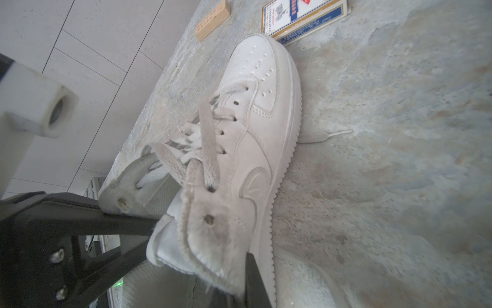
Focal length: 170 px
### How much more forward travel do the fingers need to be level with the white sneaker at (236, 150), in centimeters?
Roughly 5.6 centimeters ahead of the tips.

